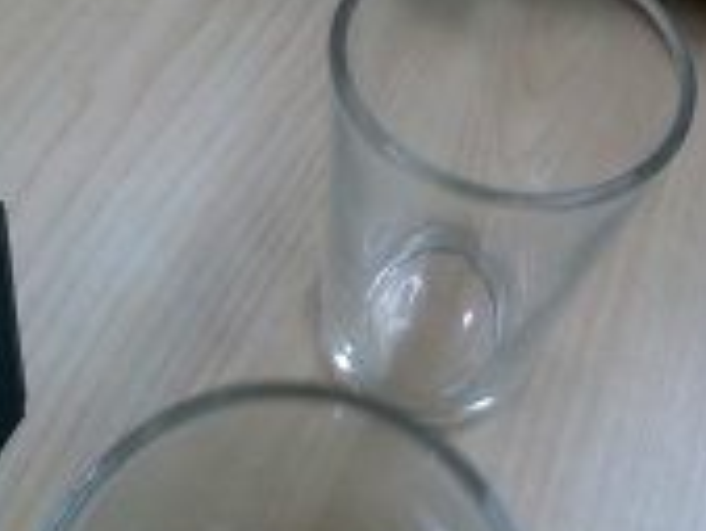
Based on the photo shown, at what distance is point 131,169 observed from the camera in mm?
269

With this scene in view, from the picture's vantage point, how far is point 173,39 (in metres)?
0.295

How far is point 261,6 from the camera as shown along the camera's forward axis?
1.001ft

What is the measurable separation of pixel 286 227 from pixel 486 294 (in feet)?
0.344

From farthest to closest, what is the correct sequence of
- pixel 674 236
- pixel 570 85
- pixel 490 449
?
pixel 674 236 → pixel 490 449 → pixel 570 85

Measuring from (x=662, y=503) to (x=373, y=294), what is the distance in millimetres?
100

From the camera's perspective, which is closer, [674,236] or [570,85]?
[570,85]

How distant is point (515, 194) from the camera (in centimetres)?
14.1

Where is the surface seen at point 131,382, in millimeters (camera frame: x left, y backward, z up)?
(57, -236, -30)

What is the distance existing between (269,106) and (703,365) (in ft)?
0.488

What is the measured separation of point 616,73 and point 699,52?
0.151 m

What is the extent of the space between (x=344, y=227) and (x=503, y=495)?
0.090 metres

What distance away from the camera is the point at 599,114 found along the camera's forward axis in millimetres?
186

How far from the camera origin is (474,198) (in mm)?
141

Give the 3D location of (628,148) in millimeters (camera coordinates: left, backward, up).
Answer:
(-53, -174, 23)

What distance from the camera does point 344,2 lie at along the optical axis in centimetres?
16.1

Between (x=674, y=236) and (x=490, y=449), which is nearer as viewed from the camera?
(x=490, y=449)

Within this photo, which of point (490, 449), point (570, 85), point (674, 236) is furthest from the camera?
point (674, 236)

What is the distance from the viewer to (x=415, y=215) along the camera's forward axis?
153 millimetres

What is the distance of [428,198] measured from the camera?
0.478 feet

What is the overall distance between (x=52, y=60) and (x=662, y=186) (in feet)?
0.644

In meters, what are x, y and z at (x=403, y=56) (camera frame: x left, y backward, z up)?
(-0.011, -0.192, 0.045)
